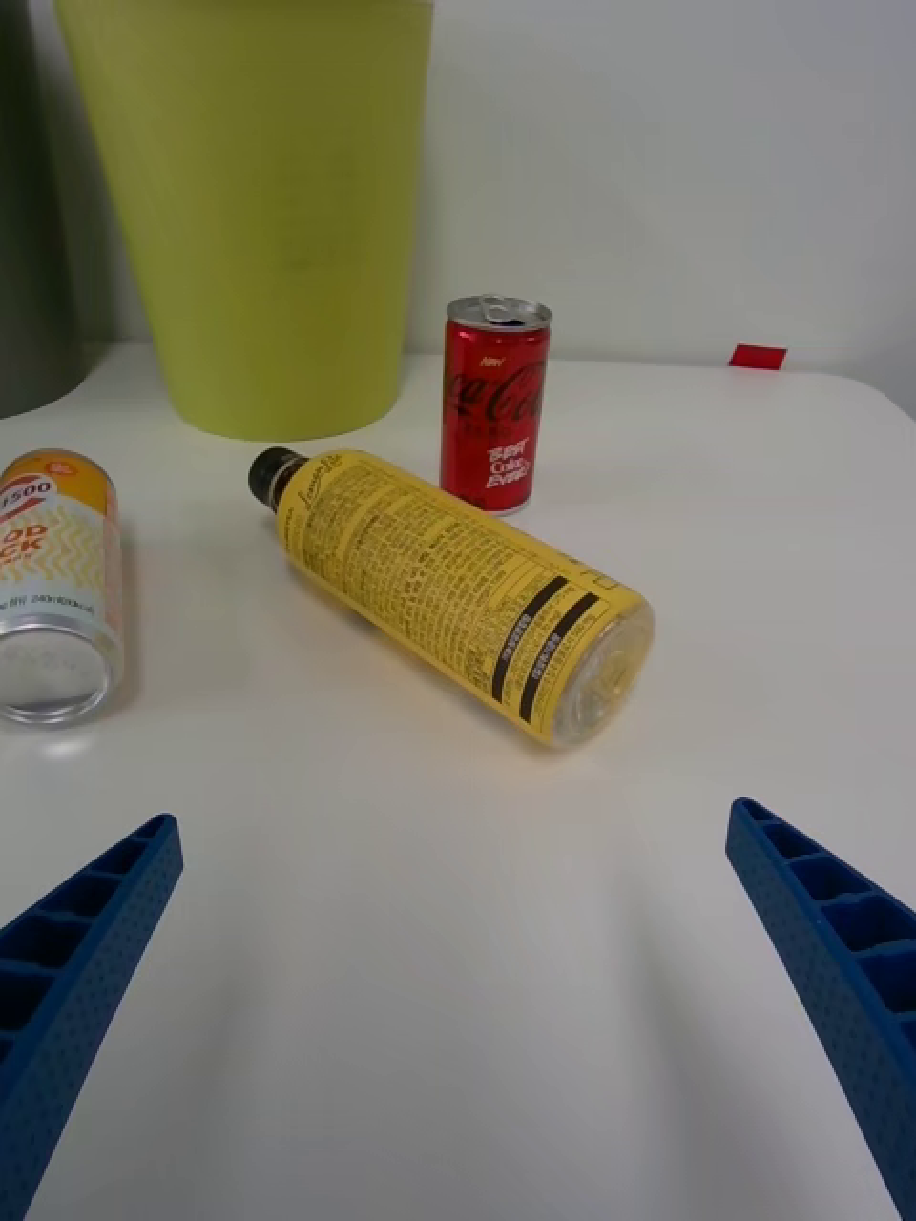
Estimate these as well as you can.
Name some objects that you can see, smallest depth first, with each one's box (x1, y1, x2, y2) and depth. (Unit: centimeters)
yellow plastic bottle: [250, 448, 655, 746]; 25.0 cm
orange and white can: [0, 450, 124, 725]; 25.6 cm
red coca-cola can: [441, 294, 552, 515]; 35.3 cm
yellow-green trash bin: [57, 0, 433, 439]; 36.8 cm
red tape piece: [729, 343, 788, 372]; 62.8 cm

